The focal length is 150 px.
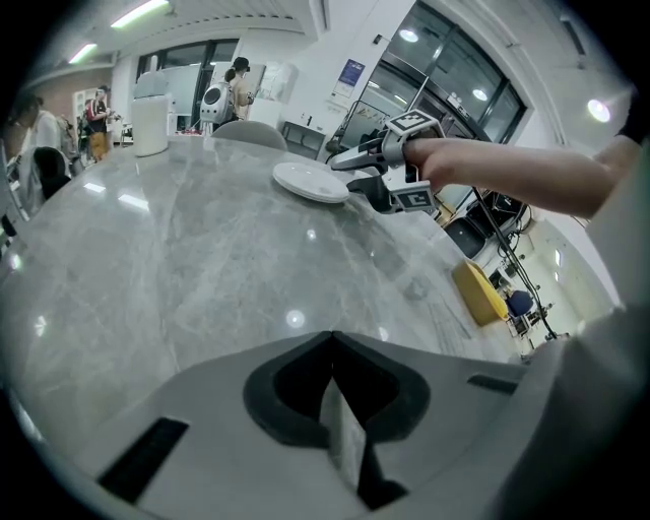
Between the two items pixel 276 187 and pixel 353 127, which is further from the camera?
pixel 353 127

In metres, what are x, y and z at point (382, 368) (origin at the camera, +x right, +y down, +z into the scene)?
(0.024, 0.049, 0.058)

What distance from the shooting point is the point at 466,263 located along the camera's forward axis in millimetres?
277

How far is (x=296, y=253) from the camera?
164 millimetres

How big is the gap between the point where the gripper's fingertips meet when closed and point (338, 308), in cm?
3.1

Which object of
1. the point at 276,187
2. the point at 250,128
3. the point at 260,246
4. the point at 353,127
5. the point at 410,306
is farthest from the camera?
the point at 353,127

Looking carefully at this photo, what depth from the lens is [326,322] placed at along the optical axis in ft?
0.41

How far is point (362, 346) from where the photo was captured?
0.08 meters

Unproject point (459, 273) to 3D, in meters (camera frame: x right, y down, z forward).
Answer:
(0.297, 0.035, 0.287)

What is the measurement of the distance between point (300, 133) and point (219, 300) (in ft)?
10.31

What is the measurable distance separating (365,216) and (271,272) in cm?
22.9

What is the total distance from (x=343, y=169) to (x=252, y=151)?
0.917 feet

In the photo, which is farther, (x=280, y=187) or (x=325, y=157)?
(x=325, y=157)

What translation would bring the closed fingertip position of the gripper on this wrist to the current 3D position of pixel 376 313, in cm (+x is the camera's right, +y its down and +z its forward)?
(4.2, 0.5, 4.3)

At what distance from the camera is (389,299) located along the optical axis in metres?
0.17

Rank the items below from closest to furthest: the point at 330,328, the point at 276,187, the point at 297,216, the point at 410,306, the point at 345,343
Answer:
the point at 345,343, the point at 330,328, the point at 410,306, the point at 297,216, the point at 276,187

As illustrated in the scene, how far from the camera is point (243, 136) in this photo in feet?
1.30

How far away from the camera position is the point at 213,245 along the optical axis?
5.04 inches

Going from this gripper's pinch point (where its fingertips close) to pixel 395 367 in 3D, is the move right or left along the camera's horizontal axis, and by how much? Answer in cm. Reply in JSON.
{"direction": "right", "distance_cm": 2.2}

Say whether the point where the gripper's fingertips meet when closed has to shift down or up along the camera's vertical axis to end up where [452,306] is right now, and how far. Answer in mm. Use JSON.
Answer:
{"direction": "down", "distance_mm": 32}

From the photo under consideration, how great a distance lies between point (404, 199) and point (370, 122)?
321.7cm

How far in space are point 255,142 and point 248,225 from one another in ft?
1.50

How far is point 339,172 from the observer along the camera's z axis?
476 mm

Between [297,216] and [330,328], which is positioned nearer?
[330,328]

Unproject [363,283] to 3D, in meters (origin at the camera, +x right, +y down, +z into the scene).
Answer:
(0.039, 0.030, 0.174)

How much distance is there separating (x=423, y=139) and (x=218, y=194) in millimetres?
299

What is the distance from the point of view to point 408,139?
18.0 cm
